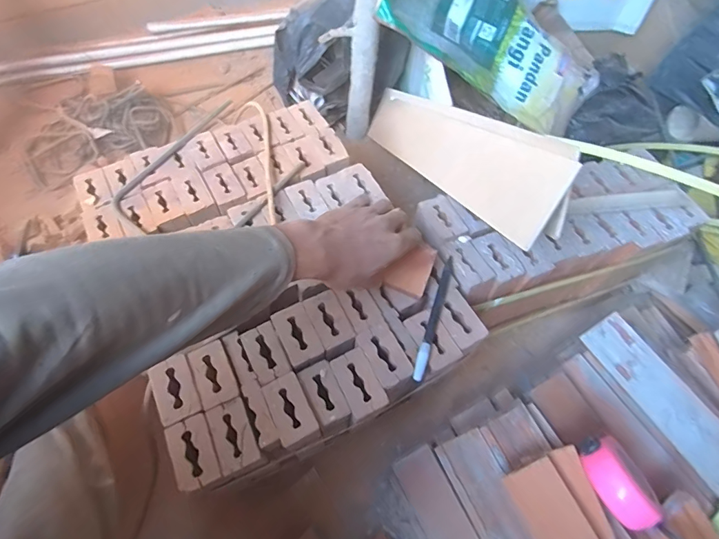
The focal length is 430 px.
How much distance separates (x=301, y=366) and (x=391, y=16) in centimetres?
54.7

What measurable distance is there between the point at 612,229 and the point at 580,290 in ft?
0.406

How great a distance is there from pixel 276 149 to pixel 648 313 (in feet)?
2.118

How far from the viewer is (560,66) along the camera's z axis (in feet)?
2.537

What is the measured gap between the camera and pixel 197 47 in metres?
1.022

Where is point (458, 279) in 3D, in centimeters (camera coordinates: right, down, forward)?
(11.3, 1.0, 51.0)

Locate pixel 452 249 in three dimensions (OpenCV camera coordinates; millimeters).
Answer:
(111, -25, 528)

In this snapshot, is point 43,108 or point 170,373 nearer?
point 170,373

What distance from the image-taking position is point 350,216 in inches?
16.60

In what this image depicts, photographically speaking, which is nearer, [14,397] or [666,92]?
[14,397]

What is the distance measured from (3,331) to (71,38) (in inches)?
44.96

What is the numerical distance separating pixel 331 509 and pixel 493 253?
393 mm

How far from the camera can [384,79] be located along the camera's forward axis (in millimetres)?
879

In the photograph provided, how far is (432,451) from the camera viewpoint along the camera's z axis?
568mm

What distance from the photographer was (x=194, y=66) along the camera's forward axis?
3.330ft

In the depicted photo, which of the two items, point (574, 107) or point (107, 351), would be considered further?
point (574, 107)

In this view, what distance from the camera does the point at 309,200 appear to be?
544 mm

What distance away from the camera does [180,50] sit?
1013mm

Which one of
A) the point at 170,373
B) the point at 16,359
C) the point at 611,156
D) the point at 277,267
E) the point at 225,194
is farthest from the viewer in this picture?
the point at 611,156

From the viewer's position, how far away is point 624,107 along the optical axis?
81.2 centimetres

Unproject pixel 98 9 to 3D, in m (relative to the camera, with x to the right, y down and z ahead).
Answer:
(-0.636, -0.633, 0.982)

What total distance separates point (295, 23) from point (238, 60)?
14.59 inches

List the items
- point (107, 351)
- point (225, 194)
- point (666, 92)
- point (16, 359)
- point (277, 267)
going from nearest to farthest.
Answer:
point (16, 359) < point (107, 351) < point (277, 267) < point (225, 194) < point (666, 92)
